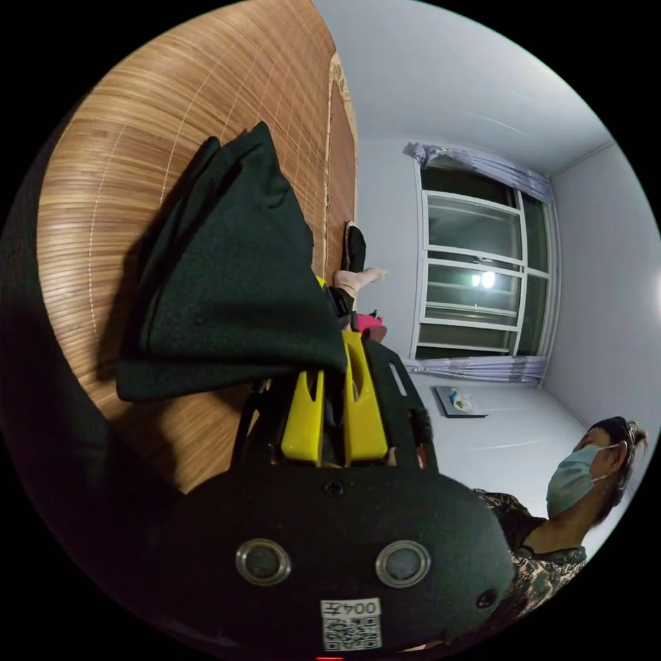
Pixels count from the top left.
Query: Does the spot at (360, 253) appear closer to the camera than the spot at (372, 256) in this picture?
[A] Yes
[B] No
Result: A
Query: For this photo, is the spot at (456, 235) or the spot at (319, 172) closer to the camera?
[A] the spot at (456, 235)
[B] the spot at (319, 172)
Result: B
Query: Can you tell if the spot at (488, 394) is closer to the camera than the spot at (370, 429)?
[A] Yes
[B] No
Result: B
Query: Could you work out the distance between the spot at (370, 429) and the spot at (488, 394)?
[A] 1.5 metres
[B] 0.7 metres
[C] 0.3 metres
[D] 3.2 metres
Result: D
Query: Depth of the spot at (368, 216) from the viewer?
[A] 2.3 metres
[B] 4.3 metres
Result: A
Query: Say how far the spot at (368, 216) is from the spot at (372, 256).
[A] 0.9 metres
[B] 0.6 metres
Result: B
